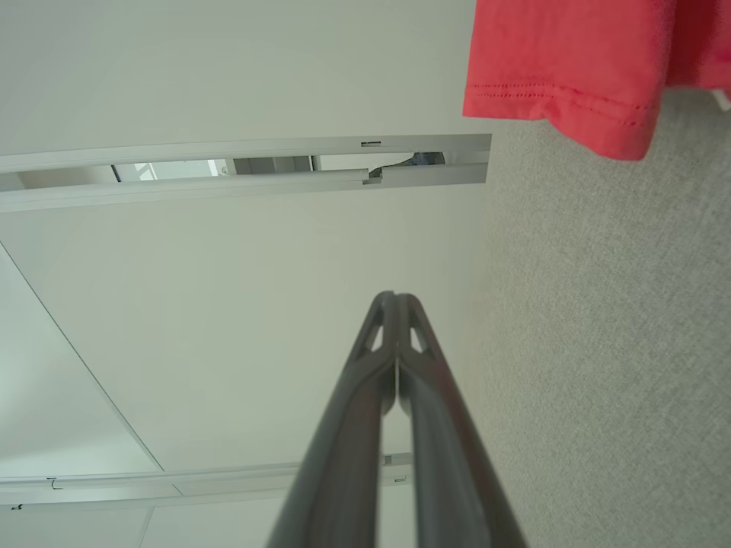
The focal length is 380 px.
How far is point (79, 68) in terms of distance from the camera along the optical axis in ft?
1.964

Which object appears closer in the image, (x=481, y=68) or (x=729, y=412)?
(x=729, y=412)

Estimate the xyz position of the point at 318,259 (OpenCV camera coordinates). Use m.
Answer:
(-0.099, -0.032, 0.803)

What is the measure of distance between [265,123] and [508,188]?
0.488 meters

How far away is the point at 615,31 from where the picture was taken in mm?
116

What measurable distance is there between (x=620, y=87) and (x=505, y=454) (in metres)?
0.336

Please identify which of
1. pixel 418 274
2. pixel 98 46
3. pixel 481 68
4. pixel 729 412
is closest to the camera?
pixel 729 412

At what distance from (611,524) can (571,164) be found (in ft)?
0.678

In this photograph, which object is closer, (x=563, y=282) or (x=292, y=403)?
(x=563, y=282)

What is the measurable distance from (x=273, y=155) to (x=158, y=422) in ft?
2.783

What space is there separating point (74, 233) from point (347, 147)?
1.797 ft

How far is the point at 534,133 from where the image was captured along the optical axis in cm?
26.7

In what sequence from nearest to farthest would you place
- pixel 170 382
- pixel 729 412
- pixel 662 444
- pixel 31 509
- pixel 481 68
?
pixel 729 412, pixel 662 444, pixel 481 68, pixel 170 382, pixel 31 509

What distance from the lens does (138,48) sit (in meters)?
0.586

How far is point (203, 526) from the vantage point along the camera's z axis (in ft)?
3.821

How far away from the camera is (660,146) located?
15.1cm

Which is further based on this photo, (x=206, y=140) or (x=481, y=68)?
(x=206, y=140)

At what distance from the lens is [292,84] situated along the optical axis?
2.037ft

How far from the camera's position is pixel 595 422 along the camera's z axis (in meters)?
0.206

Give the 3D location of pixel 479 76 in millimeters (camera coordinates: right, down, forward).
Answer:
(64, -111, 206)

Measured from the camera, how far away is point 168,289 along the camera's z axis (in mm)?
813

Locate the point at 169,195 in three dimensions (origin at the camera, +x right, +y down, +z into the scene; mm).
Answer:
(-357, -144, 694)
